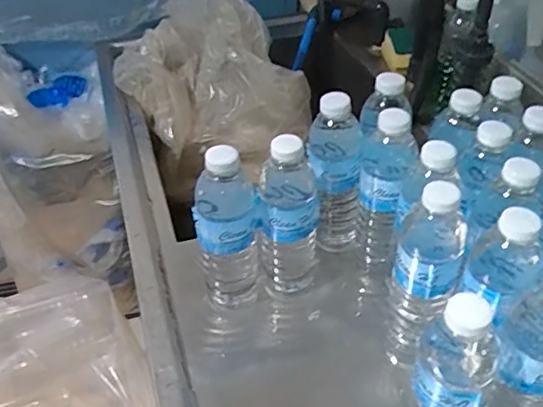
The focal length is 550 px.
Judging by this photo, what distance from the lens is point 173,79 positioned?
997mm

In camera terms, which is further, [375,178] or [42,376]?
[42,376]

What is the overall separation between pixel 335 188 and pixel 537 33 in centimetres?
44.9

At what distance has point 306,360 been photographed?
59.8 centimetres

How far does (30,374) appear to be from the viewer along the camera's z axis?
101.7 cm

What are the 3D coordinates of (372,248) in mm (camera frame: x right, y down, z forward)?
(122, 55, 661)

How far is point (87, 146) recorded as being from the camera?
1204 millimetres

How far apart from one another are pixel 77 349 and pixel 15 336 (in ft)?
0.37

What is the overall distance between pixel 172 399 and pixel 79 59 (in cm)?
123.1

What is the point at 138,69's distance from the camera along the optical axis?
966 mm

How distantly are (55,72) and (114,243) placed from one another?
435 mm

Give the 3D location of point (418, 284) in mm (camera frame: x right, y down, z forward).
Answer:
(137, 76, 511)

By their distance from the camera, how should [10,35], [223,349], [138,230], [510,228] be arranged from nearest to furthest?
[510,228] → [223,349] → [138,230] → [10,35]

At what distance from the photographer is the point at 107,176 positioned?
1262 millimetres

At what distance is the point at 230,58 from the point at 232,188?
0.48 m

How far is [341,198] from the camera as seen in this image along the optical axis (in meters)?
0.65

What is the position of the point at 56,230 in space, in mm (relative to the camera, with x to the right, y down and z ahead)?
(-522, 66, 1358)

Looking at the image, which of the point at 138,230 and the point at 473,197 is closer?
the point at 473,197

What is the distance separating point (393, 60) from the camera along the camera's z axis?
1029 millimetres

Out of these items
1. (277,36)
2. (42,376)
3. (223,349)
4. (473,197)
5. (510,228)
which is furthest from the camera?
(277,36)

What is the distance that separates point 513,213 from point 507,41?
1.623ft

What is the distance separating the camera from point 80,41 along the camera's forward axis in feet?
4.67

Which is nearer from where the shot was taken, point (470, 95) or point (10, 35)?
point (470, 95)
